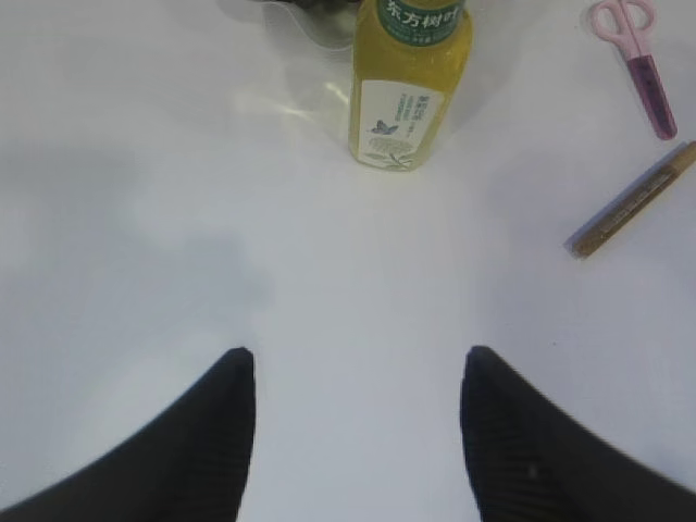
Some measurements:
1. In which direction, rightward or leftward from the camera, would a sideways sweep of the bottle seen at (411, 46) bring it into contact with the pink scissors?
rightward
2. If the pink scissors should be pushed away from the bottle seen at (411, 46), do the fingers go on its left or right side in the camera image?
left
